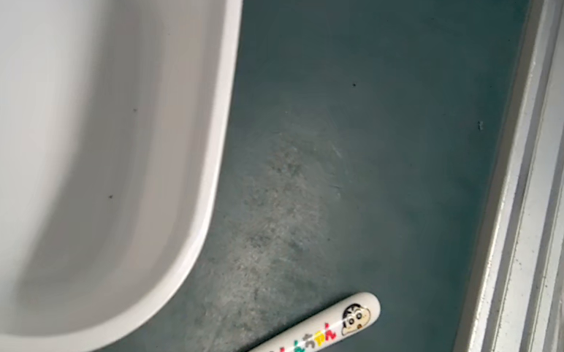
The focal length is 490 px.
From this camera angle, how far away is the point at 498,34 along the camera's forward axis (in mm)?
340

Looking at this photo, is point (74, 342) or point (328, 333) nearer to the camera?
point (74, 342)

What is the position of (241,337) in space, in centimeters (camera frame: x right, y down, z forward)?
(-1.9, 6.8, 21.0)

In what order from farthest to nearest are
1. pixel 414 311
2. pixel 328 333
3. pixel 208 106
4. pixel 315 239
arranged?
pixel 414 311, pixel 315 239, pixel 328 333, pixel 208 106

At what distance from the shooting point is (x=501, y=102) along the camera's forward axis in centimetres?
33.1

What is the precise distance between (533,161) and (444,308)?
0.117 meters

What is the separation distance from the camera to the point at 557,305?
1.049 feet

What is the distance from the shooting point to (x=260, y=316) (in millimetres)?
217

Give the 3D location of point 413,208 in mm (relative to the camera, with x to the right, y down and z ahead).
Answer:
(69, 19, 277)

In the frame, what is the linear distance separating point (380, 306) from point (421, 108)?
112mm

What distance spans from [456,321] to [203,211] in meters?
0.191

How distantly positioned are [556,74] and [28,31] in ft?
1.064

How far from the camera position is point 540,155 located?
337 mm

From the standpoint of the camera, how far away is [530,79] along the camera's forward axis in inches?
13.50

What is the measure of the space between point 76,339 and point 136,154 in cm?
8.4

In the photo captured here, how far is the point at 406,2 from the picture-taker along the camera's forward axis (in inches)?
11.91

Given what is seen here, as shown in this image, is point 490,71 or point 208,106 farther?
point 490,71

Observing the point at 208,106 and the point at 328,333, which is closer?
the point at 208,106

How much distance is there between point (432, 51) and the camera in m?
0.307

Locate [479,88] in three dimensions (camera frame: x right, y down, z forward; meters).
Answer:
(0.116, -0.046, 0.322)

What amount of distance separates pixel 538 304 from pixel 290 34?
0.700 ft

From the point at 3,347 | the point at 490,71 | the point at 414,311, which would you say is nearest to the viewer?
the point at 3,347

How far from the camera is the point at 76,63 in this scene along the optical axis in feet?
0.637
